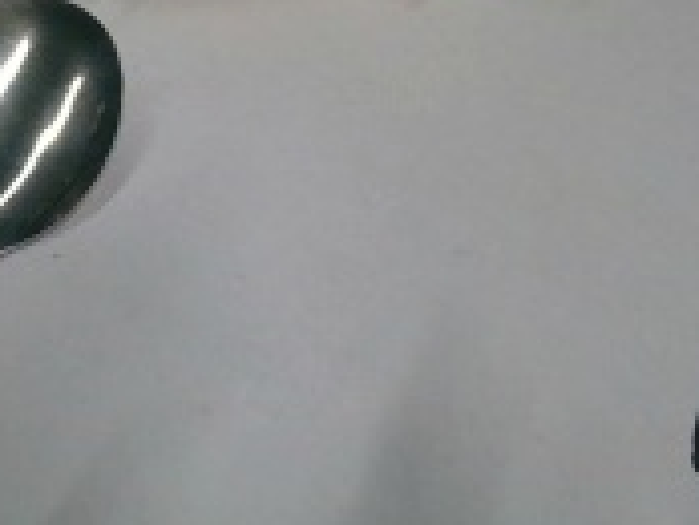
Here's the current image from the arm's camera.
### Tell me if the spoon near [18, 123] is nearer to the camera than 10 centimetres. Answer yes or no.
no

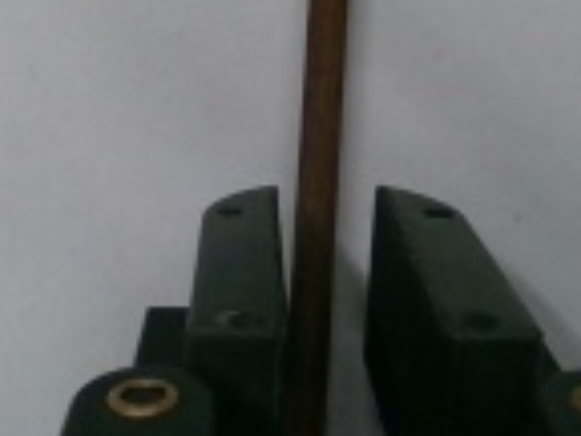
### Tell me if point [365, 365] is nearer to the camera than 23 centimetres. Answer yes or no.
yes

